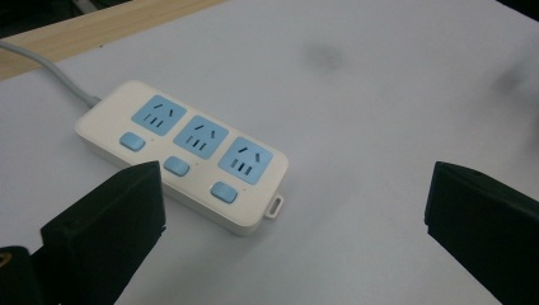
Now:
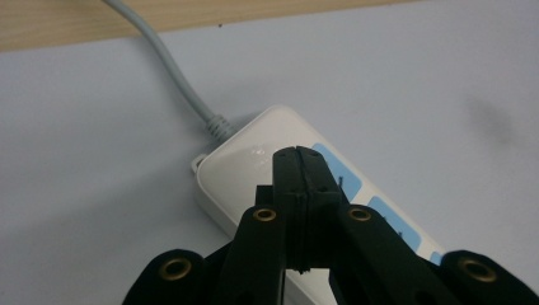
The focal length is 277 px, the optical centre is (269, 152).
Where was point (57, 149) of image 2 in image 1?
out of view
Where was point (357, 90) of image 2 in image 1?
[210, 61]
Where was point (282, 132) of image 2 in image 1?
[131, 94]
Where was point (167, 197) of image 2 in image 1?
[71, 153]
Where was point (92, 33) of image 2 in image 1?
[13, 74]
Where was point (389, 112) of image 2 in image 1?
[235, 69]
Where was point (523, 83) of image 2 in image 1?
[356, 23]
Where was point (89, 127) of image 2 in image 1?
[15, 126]
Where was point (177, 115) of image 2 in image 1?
[74, 106]
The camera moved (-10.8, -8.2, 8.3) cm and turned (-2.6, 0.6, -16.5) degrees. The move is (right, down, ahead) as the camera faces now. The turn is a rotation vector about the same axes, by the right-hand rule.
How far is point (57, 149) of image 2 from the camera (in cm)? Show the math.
In image 1: out of view, so can't triangulate
Depth by eye ≈ 14.2 cm
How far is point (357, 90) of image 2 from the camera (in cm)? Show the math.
In image 1: (210, 61)
Lens distortion: small
Without the rotation = (210, 61) rotated by (2.6, -0.6, 16.5) degrees = (237, 33)
Shift in x = 237 − 357 = -120 px
Pixels from centre = 237 − 269 = -32 px
Depth = (focal length × move right − pixels from centre × move ahead) / shift = (277 × (-10.8) − (-32) × 8.3) / (-120) = (-2991.6 − (-265.6)) / (-120) = -2726 / (-120) = 22.7 cm
